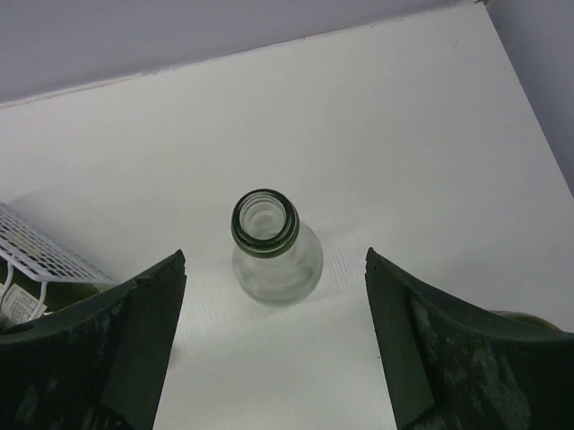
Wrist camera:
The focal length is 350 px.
Under the rule 'ignore the bottle near [278, 253] unless it is the farther of it and the label near [19, 304] from the lens', is the bottle near [278, 253] ignored? yes
To make 'the label near [19, 304] is ___ the camera than the bottle near [278, 253]' false, which would you put in the blank, farther from or closer to? closer to
If I want to set a napkin beside the bottle near [278, 253] on the side away from the label near [19, 304], which side of the bottle near [278, 253] is that in the image, right or left? right
If a scanner swept across the photo starting from its left edge, which would it reach first, the bottle near [278, 253] or the label near [19, 304]? the label
